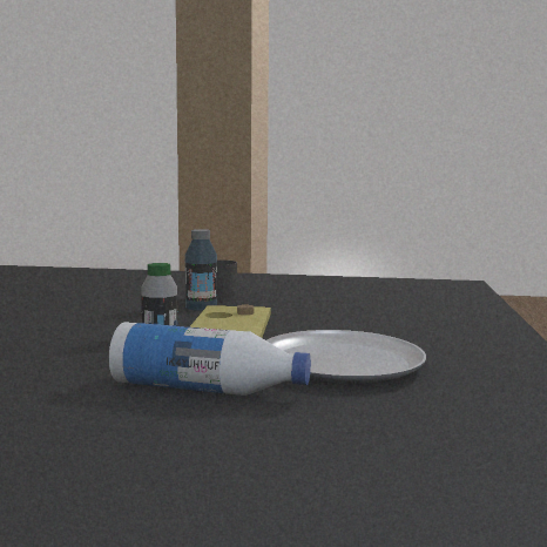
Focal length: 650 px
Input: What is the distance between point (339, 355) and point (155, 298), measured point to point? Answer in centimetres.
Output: 24.0
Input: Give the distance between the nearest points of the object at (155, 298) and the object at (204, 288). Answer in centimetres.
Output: 14.2
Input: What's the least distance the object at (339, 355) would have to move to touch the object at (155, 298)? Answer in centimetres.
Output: 13.3
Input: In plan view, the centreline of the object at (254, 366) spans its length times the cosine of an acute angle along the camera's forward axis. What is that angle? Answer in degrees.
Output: 77
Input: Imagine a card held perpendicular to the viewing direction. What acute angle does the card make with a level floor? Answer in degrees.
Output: 81
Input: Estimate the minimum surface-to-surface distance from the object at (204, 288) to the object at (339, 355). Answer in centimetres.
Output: 23.3
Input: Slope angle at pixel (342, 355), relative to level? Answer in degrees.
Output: 0
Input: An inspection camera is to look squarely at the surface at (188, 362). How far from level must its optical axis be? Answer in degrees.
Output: 11
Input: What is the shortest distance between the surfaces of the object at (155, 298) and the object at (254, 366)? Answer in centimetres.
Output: 12.5
